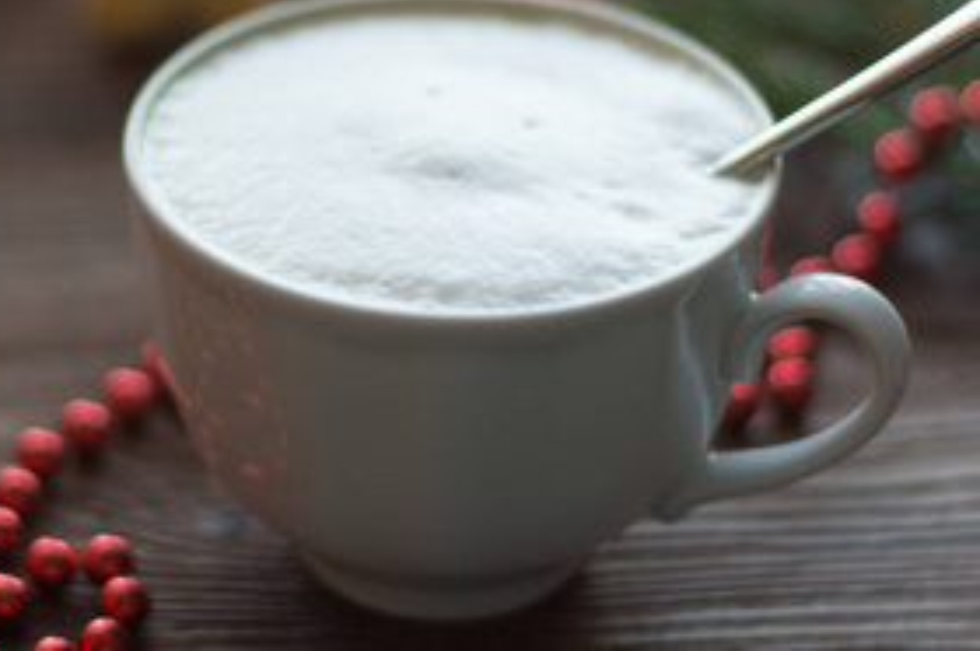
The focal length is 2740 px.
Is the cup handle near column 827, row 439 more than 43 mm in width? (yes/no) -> No
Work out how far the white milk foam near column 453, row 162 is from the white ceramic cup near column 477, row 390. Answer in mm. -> ~39 mm
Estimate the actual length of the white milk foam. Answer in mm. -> About 91 mm.
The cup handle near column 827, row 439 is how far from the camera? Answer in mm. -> That's 410 mm.
